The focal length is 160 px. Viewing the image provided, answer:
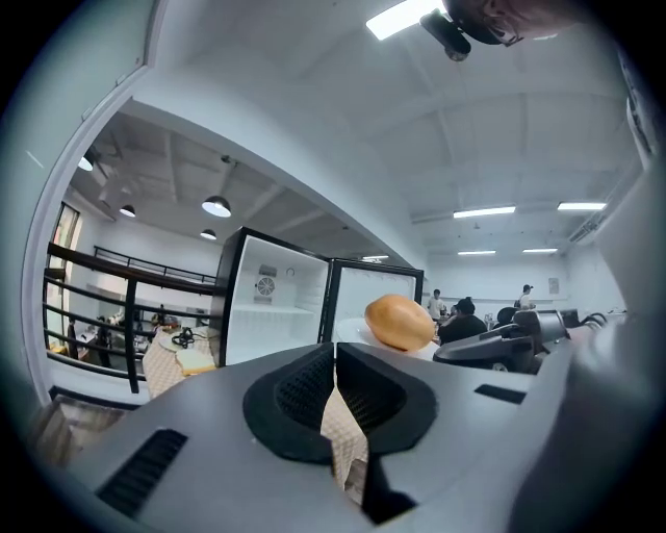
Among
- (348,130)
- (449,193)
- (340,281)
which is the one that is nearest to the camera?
(340,281)

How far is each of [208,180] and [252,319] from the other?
12.654 ft

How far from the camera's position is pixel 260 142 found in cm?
122.5

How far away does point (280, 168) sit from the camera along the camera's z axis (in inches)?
54.86

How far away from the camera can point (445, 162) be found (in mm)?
2338

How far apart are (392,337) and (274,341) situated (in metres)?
0.685

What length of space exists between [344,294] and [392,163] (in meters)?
3.186

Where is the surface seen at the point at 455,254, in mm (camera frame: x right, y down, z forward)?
(4549, -428, 5030)

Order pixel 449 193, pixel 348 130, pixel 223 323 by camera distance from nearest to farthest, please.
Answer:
pixel 223 323 < pixel 348 130 < pixel 449 193

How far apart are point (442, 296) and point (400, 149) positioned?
4891 millimetres

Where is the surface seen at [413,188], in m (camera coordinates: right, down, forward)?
(1.840, -1.777, 3.186)

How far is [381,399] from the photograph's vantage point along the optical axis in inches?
2.47

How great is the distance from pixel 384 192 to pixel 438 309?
3898mm

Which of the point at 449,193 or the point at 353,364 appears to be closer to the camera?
the point at 353,364

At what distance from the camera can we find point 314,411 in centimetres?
7.6

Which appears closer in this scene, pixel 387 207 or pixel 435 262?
pixel 387 207

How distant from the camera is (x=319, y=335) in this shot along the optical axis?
669mm

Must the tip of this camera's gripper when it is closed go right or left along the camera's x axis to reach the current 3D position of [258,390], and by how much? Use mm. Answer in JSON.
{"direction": "left", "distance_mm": 39}

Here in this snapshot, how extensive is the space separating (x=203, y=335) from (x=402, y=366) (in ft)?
2.917

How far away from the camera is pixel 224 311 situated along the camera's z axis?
41.4 cm

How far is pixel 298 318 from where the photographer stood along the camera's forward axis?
0.778 metres

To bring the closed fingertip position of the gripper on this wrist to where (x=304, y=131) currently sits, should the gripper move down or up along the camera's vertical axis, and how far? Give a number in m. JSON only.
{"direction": "up", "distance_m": 1.742}

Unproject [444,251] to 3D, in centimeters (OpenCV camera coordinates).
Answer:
(420.1, -55.1, 521.8)

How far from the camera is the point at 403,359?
7.8cm

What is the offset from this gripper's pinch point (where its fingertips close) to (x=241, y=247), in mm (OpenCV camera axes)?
(-302, -113, 351)

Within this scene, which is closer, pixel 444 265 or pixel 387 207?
pixel 387 207

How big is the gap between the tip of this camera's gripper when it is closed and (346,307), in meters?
0.578
